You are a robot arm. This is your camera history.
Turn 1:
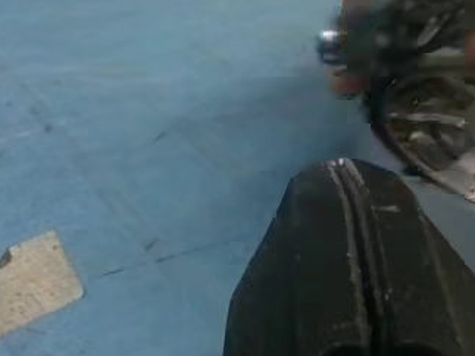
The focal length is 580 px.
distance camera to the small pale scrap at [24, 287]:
15cm
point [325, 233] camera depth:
7cm
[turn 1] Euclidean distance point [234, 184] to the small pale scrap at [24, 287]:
7cm
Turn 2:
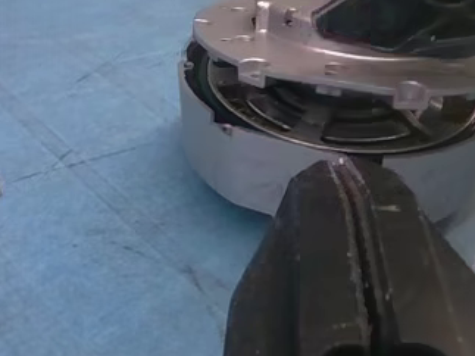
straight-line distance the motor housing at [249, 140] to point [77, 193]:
6cm
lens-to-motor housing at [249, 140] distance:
13cm
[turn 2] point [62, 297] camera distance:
14cm
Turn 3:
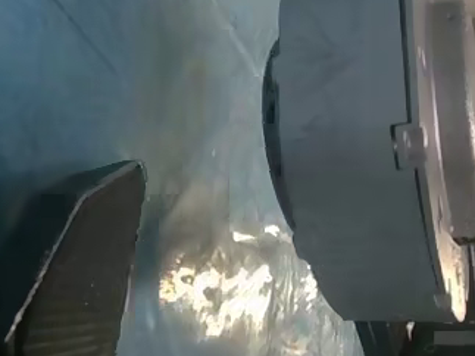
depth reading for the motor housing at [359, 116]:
10cm
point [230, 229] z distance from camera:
21cm
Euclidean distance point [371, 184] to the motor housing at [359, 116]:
1cm
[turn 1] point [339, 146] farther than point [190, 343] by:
7cm
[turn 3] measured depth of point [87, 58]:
12cm
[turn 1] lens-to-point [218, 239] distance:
17cm
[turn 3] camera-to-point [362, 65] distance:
10cm
